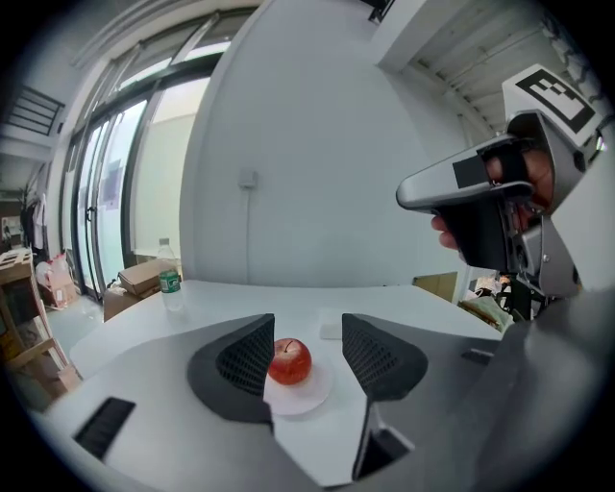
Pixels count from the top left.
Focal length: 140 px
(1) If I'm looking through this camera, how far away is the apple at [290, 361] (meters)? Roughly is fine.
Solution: About 0.18 m
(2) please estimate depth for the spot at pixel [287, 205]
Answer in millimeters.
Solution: About 691 mm
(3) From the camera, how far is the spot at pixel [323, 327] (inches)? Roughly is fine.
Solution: About 12 in
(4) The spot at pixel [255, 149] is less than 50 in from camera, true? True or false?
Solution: True
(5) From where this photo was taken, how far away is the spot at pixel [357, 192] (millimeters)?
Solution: About 735 mm
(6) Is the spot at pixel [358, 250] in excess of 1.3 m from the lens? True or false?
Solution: False
